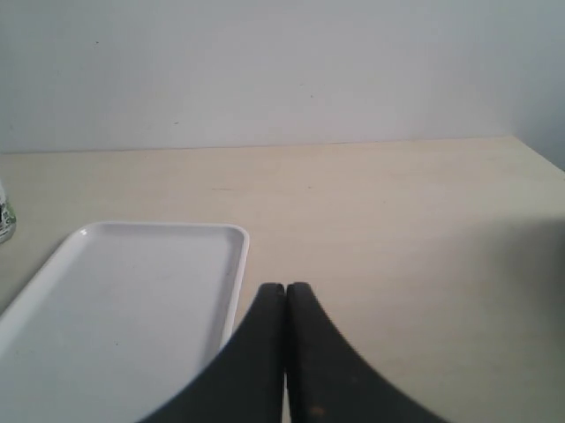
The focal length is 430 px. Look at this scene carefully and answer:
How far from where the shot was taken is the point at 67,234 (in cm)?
48.6

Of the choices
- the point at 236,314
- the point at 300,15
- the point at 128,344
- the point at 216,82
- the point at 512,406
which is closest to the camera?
the point at 512,406

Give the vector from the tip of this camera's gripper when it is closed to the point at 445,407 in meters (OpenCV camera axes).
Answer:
(0.111, 0.112, 0.181)

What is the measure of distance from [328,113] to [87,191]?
0.360 metres

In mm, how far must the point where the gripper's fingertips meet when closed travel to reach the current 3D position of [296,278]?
301

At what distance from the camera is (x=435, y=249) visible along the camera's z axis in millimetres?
455

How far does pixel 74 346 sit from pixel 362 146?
19.30 inches

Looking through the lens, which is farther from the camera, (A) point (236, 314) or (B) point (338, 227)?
(B) point (338, 227)

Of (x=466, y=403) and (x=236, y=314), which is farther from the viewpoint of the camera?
(x=236, y=314)

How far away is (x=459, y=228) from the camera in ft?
1.600

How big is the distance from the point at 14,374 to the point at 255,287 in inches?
7.80

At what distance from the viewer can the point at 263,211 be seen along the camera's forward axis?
52.3cm

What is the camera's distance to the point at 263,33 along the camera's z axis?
23.46 inches

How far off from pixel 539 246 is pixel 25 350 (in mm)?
490

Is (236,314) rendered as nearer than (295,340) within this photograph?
No

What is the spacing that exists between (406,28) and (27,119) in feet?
1.843

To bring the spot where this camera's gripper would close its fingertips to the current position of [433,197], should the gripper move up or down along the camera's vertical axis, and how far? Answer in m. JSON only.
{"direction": "up", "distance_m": 0.030}

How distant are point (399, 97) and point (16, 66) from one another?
1.794ft

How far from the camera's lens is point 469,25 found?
1.977 ft

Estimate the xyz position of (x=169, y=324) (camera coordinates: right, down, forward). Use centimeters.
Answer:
(-9.3, 10.9, 36.7)

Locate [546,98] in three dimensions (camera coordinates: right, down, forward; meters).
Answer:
(0.405, -0.148, 0.670)

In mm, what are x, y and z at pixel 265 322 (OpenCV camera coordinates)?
(-3, 27, 93)

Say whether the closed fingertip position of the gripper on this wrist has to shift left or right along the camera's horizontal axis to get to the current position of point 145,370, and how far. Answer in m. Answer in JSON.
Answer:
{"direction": "left", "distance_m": 0.103}

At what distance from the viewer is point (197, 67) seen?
0.618 meters

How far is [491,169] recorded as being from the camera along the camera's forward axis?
24.17 inches

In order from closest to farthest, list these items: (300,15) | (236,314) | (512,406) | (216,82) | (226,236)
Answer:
(512,406)
(236,314)
(226,236)
(300,15)
(216,82)

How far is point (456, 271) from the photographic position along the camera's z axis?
424 mm
